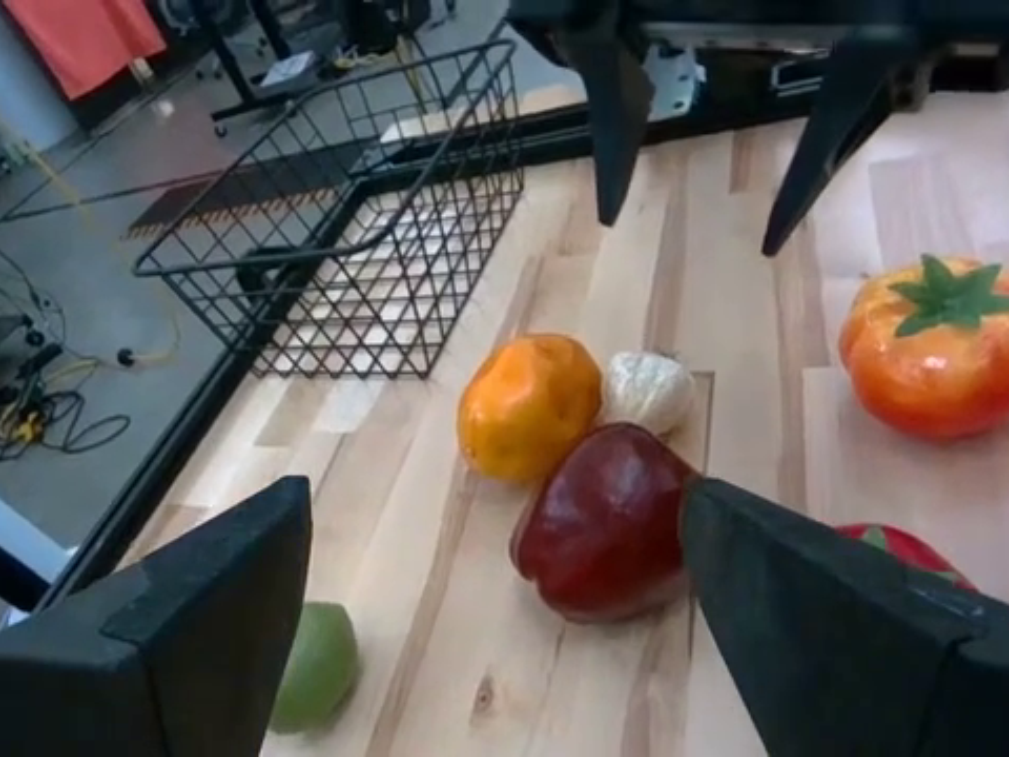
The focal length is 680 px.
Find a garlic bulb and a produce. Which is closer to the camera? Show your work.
Garlic bulb: at (648, 381), depth ≈ 34.1 cm
Produce: at (951, 348), depth ≈ 27.1 cm
Comparison: 27.1 < 34.1
Closer: produce
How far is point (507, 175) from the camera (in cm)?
63.5
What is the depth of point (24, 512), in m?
2.114
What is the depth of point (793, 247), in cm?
43.0
